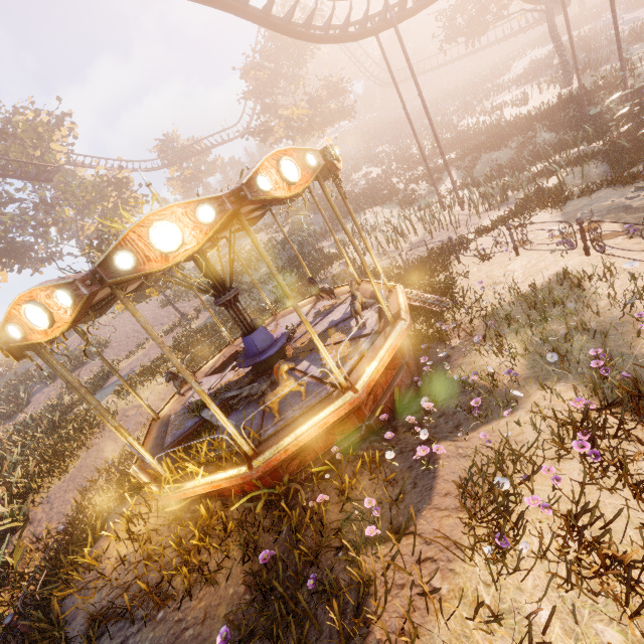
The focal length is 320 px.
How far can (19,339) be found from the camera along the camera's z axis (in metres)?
4.48

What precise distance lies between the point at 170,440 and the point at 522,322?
341 inches

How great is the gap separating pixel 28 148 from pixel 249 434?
3572 cm

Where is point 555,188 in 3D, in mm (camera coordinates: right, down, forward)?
(8509, -4849, 11711)

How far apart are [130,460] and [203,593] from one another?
6538 mm

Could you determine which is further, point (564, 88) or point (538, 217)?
point (564, 88)

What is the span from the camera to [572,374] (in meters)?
5.41

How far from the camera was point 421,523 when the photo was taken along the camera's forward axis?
420 cm

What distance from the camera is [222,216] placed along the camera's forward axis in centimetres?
418

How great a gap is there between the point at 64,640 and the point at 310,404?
5.05m

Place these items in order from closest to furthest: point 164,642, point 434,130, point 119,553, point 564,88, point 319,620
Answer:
point 319,620
point 164,642
point 119,553
point 434,130
point 564,88

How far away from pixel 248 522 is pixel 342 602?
251cm

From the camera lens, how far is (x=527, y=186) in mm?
13867

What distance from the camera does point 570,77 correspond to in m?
27.1

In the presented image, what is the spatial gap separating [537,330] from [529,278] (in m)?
2.42

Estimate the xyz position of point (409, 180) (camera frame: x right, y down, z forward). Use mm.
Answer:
(7007, -11381, 25922)

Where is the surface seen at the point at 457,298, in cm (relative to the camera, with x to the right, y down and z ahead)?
(389, -68, 925)

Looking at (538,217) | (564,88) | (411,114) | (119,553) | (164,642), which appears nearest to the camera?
(164,642)

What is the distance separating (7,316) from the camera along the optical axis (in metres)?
4.32

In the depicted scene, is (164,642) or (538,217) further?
(538,217)

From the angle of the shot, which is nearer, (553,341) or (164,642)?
(164,642)

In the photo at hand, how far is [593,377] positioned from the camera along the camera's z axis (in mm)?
5102

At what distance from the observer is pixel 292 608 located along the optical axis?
3877 millimetres
